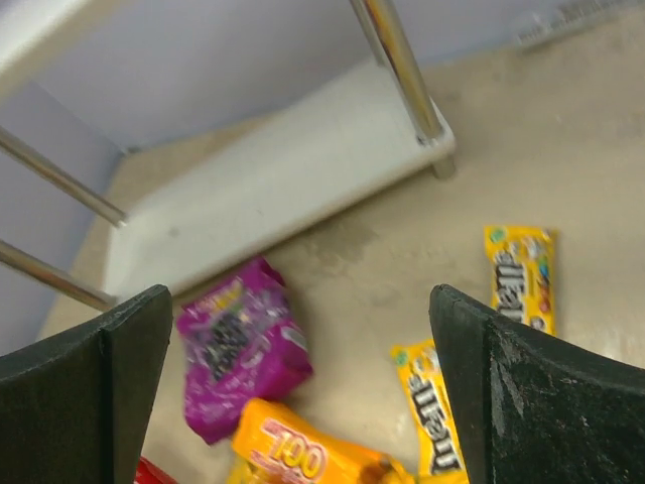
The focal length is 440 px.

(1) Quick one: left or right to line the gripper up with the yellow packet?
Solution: right
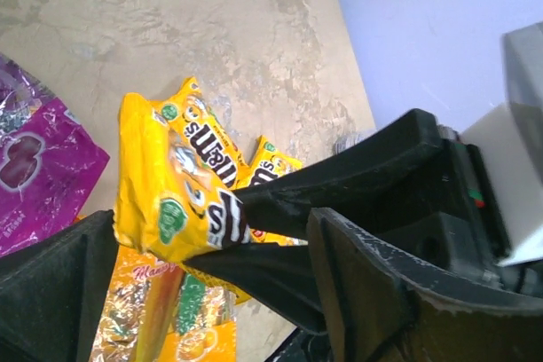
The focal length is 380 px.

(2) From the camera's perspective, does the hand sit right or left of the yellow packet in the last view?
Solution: right
